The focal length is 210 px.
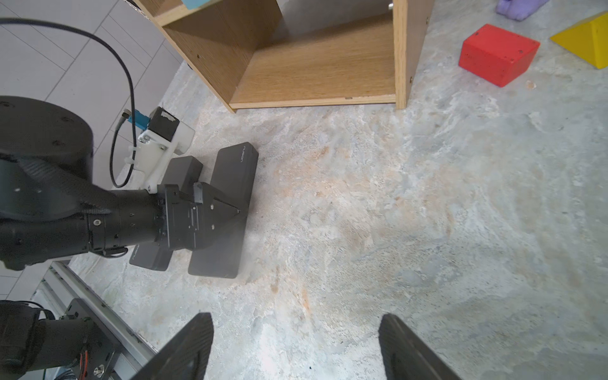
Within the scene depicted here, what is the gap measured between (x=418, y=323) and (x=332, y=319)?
0.261ft

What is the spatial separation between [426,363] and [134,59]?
0.899 meters

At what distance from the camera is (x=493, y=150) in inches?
8.49

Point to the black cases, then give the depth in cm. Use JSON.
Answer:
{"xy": [233, 171], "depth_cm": 34.2}

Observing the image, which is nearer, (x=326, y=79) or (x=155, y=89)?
(x=326, y=79)

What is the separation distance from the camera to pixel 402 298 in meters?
0.203

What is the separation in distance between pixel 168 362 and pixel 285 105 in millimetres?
353

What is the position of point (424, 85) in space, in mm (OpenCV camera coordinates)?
(165, -136, 275)

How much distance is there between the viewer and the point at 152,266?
1.128 feet

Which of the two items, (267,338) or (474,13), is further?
(474,13)

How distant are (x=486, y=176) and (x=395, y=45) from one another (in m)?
0.150

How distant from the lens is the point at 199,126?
49.0 centimetres

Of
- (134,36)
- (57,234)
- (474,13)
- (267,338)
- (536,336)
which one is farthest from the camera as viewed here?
(134,36)

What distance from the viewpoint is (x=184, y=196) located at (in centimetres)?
24.3

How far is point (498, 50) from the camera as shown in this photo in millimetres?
219

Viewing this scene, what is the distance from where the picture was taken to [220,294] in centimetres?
29.3

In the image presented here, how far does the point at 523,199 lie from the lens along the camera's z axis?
19.1cm

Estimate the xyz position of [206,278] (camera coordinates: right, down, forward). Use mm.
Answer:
(-133, 111, 315)
